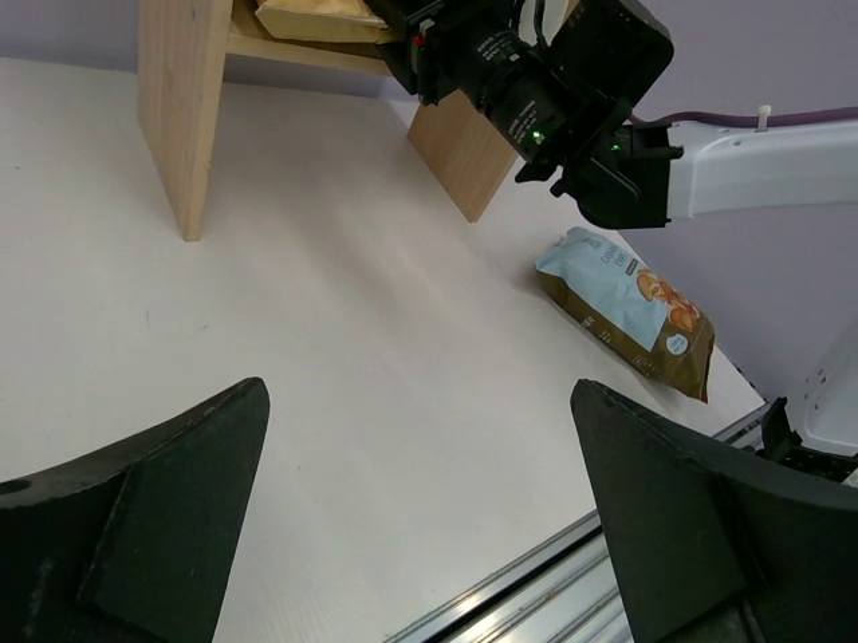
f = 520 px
how far in front of the tool tip is the tan bag at <319, 20>, along the approach
~32.7 centimetres
In the photo, does the tan bag at <319, 20> appear to the left of the hand? Write 1 for yes and 0 for no.
1
